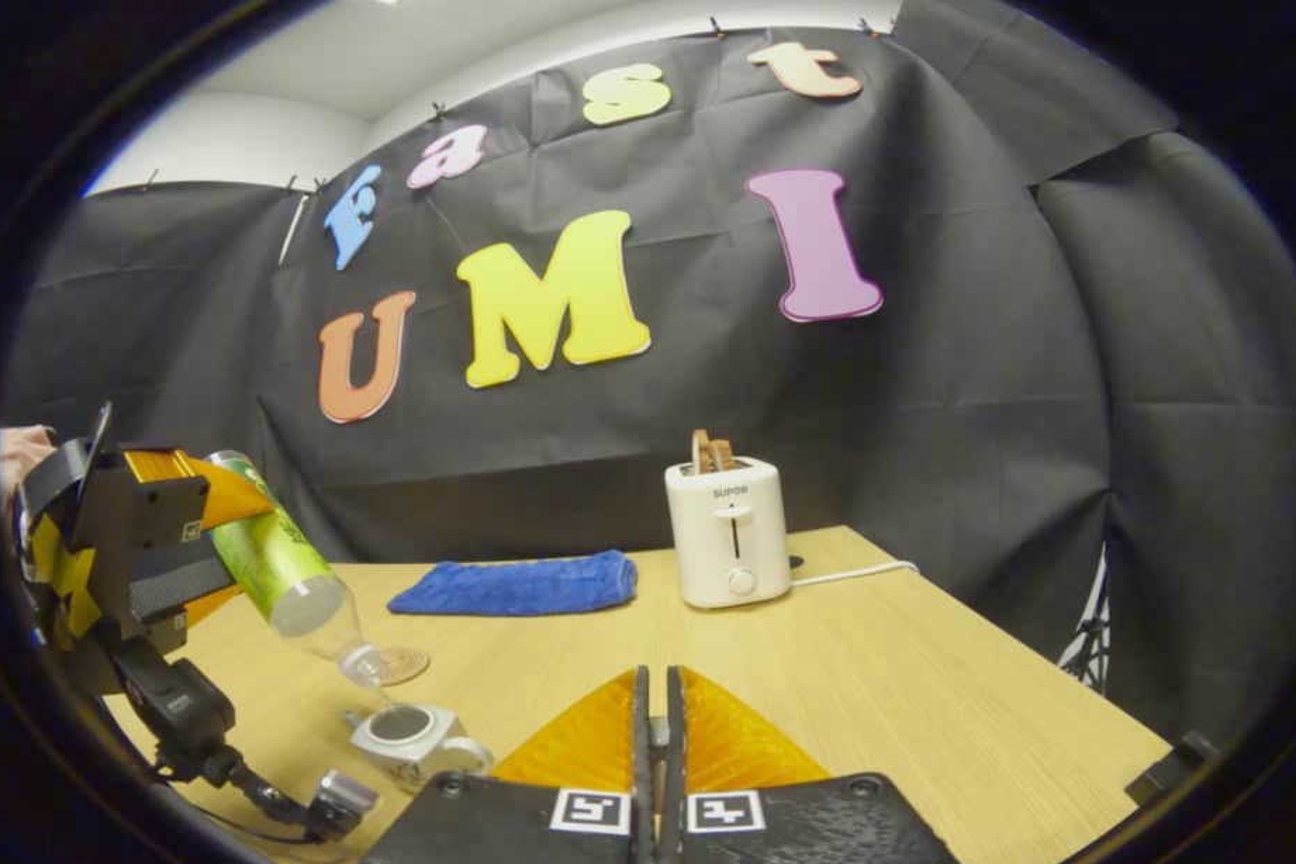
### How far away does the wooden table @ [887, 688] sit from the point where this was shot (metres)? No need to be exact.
Approximately 0.26 metres.

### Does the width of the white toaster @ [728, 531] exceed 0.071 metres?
Yes.

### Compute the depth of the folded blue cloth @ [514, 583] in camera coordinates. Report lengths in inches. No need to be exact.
Approximately 23 inches.

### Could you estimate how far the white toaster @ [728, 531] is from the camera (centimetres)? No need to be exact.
Approximately 46 centimetres.

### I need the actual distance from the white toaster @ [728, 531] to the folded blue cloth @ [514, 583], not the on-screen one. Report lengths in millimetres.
Approximately 317 millimetres.

